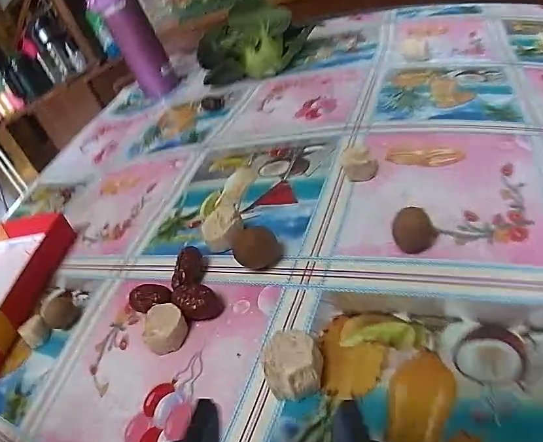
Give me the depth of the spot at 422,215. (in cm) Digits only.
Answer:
19.5
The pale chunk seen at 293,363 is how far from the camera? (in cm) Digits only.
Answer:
15.6
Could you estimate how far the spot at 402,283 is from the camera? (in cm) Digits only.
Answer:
19.1
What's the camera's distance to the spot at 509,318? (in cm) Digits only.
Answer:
15.5
